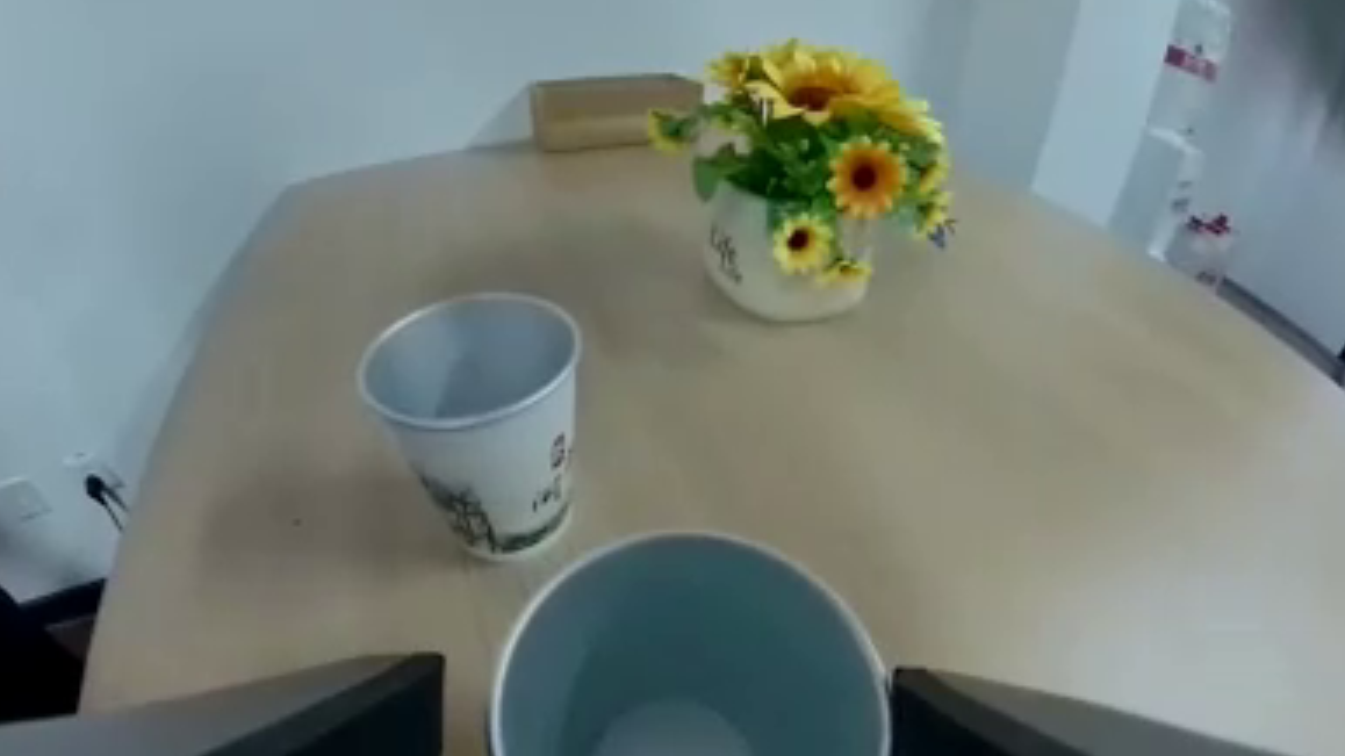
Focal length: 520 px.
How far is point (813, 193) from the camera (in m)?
0.270
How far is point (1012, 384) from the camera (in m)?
0.301
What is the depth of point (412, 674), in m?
0.077
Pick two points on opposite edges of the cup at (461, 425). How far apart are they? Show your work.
True size ≈ 6.0 cm
Opposite edges: (385, 425), (573, 425)
Apparent size = 573 - 385 = 188 px
